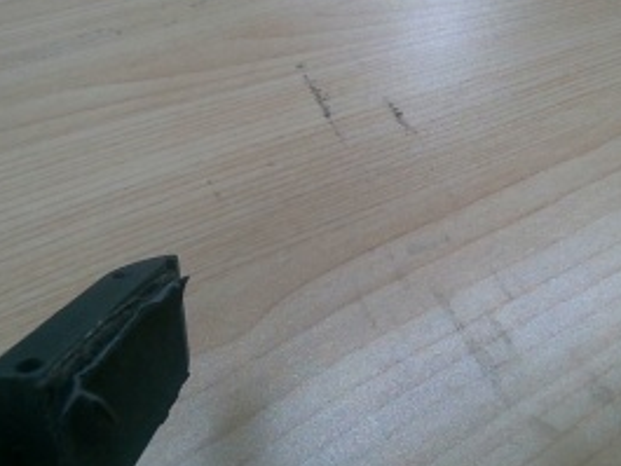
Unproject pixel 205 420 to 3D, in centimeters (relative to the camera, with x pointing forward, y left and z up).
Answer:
(11.9, 2.4, -4.3)

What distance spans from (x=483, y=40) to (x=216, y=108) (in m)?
0.10

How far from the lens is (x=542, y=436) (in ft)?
0.35

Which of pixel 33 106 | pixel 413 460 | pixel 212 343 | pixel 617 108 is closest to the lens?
pixel 413 460

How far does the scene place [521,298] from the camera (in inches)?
5.00

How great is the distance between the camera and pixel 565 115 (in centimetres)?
16.1

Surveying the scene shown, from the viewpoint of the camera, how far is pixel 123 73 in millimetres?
190

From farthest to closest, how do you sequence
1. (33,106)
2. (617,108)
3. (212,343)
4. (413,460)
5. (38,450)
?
(33,106) > (617,108) > (212,343) > (413,460) > (38,450)

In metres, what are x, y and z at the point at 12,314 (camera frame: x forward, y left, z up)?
(0.139, 0.077, -0.021)

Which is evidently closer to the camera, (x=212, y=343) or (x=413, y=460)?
(x=413, y=460)

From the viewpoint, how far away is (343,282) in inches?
5.30

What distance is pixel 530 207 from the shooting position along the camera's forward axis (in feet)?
0.47

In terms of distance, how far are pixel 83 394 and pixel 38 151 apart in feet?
0.43

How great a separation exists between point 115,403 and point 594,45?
19.4 cm

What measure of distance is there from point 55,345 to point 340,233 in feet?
0.29

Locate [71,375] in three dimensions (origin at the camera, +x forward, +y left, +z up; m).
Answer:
(0.063, 0.028, -0.017)

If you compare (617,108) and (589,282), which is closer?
(589,282)

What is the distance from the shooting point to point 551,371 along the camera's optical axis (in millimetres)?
116

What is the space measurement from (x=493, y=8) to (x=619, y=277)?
0.12 m

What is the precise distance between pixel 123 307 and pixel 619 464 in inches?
4.17

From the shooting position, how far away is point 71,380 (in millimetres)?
63

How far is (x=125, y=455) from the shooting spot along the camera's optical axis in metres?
0.07

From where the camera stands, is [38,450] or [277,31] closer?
[38,450]
